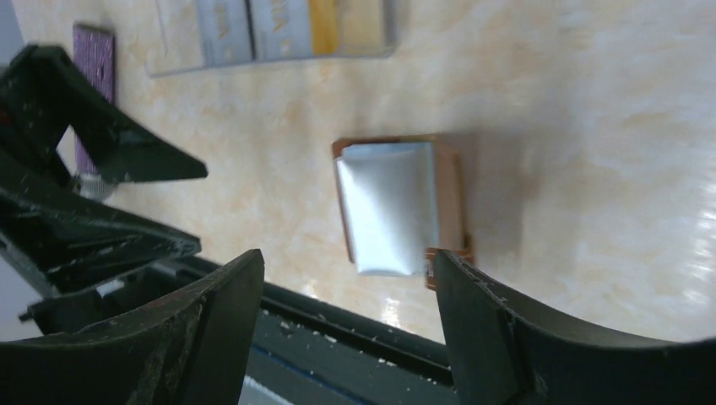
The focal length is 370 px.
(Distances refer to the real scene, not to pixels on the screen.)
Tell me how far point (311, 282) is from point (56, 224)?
0.686 ft

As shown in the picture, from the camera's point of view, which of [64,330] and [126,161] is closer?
[126,161]

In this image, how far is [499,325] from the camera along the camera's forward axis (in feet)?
0.273

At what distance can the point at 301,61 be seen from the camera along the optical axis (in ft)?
0.928

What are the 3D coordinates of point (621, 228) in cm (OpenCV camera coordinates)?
(14.4, 1.3, 19.8)

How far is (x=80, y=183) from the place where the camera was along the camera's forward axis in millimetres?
465

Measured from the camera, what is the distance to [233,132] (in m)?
0.353

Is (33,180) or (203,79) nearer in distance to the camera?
(33,180)

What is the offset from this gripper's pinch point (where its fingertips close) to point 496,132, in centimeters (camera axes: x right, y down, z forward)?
(8.7, -6.4, 7.1)

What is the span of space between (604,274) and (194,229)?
416 mm

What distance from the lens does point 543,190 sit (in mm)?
215

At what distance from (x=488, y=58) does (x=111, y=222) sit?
0.232 m

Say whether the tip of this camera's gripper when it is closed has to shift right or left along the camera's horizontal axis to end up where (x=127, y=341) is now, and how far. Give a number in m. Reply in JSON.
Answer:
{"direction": "left", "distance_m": 0.035}

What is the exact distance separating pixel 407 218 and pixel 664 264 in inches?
5.88

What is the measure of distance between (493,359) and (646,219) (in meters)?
0.162

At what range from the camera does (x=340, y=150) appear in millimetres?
288

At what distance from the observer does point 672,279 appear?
0.631 ft

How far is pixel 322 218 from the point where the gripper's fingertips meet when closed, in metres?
0.174

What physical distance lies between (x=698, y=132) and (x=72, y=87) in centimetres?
34.7

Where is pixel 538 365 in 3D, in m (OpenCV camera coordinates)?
(0.033, 0.029, 0.066)

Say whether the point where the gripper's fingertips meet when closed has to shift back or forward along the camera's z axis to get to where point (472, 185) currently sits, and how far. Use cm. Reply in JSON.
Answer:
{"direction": "forward", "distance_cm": 8.9}

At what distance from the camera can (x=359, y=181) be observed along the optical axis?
27.5 centimetres

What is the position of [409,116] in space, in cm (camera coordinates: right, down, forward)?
(3.5, -6.0, 24.8)

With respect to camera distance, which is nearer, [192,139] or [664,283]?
[664,283]

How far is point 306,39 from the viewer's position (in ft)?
0.855

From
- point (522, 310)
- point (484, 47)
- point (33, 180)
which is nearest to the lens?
point (522, 310)

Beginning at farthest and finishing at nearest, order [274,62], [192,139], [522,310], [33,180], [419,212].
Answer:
[192,139], [274,62], [419,212], [33,180], [522,310]
